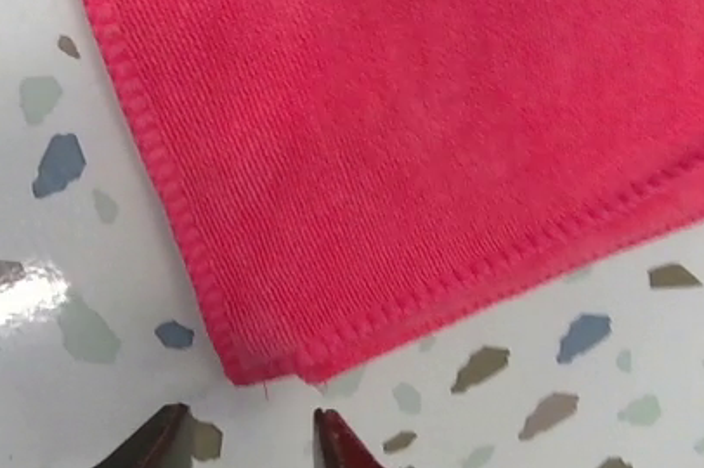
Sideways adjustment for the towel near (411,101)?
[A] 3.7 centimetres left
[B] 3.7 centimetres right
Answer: B
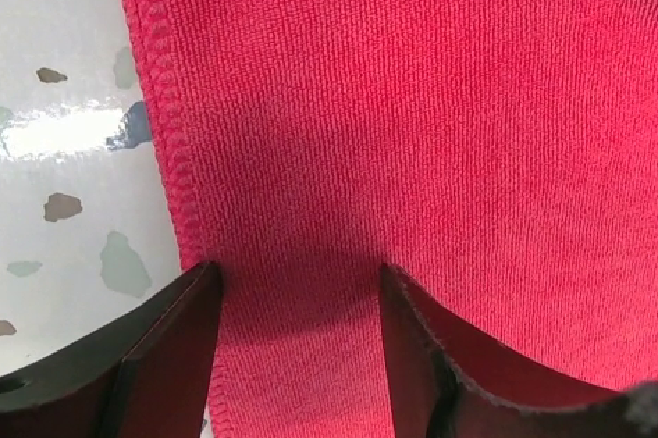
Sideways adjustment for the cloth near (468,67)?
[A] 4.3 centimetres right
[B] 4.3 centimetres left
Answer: A
